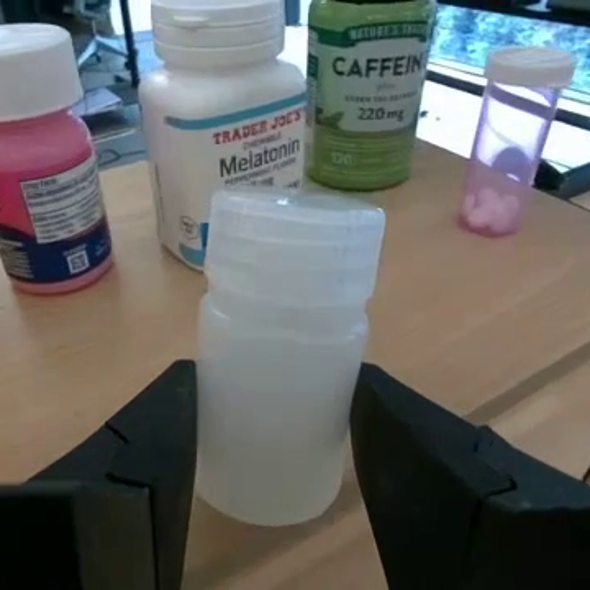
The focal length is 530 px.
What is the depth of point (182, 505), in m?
0.076
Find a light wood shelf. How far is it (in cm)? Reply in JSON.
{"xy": [558, 312], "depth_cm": 16.5}
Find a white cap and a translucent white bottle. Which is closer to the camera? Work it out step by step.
White cap: at (7, 76), depth ~ 14.4 cm
Translucent white bottle: at (289, 369), depth ~ 9.7 cm
Depths: 9.7 < 14.4
Answer: translucent white bottle
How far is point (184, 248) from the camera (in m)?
0.192
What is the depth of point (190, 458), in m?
0.082
